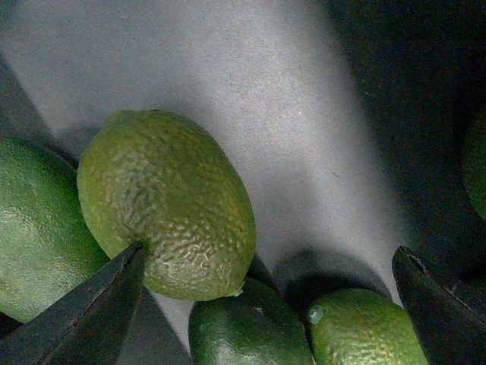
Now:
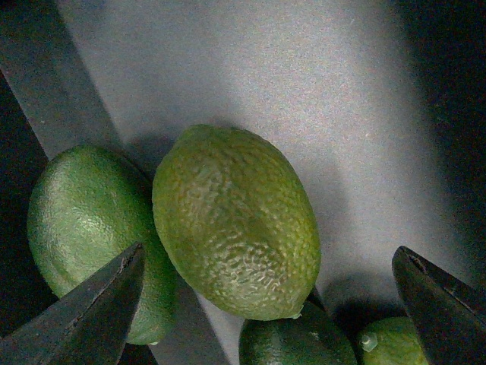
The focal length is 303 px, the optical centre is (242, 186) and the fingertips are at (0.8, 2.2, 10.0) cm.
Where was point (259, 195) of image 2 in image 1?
[176, 171]
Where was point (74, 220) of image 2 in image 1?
out of view
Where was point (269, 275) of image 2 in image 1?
[194, 250]
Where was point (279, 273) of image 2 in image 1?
[205, 247]
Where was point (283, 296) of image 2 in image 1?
[214, 272]
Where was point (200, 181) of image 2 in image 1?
[115, 162]
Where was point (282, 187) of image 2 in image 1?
[202, 162]
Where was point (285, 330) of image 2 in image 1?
[229, 308]
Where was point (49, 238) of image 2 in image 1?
out of view
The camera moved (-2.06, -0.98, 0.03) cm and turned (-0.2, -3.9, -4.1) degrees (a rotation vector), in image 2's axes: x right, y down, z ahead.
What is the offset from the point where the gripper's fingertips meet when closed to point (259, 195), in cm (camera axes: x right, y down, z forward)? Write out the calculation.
Match in image 1: (176, 171)
Lens distortion: small
Corrected for the turn = (176, 171) rotated by (0.2, 3.9, 4.1) degrees = (199, 166)
Disparity in x = 199 - 259 = -60 px
Pixels from centre = 199 - 242 = -43 px
Depth = (focal length * move right - pixels from centre * move ahead) / disparity = (303 * (-2.06) - (-43) * 0.03) / (-60) = (-624.18 - (-1.29)) / (-60) = -622.89 / (-60) = 10.4 cm
Right of the camera = (x - centre x) * depth / focal length = (259 - 242) * 10.4 / 303 = 0.6 cm
Down from the camera = (y - centre y) * depth / focal length = (195 - 186) * 10.4 / 303 = 0.3 cm
Offset = (right, down, depth) - fingertips = (0.6, 0.3, 10.4) - (0.8, 2.2, 10.0) = (-0.2, -1.9, 0.4) cm
If I closed now, would that point be between the fingertips? maybe
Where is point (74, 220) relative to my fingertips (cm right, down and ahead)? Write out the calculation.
Match in image 1: out of view, so can't triangulate
Depth ≈ 12.1 cm
Right of the camera = (x - centre x) * depth / focal length = (74 - 242) * 12.1 / 303 = -6.7 cm
Down from the camera = (y - centre y) * depth / focal length = (220 - 186) * 12.1 / 303 = 1.4 cm
Offset = (right, down, depth) - fingertips = (-6.7, 1.4, 12.1) - (0.8, 2.2, 10.0) = (-7.5, -0.8, 2.1) cm
If I closed now, would that point be between the fingertips? no
